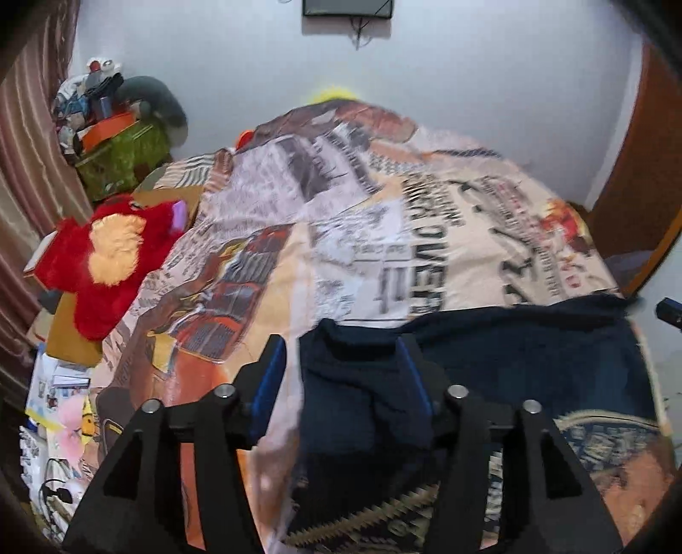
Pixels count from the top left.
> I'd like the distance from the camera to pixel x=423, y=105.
114.0 centimeters
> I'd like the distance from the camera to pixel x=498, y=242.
30.5 centimeters
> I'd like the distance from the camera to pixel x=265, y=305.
29.5 centimeters
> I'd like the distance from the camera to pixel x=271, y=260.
32.8 centimeters
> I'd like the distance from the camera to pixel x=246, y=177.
45.2 centimeters
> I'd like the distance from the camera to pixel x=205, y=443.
5.3 centimeters
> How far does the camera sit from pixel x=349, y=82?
106.2 centimeters
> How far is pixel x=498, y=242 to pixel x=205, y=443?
36.4 centimeters
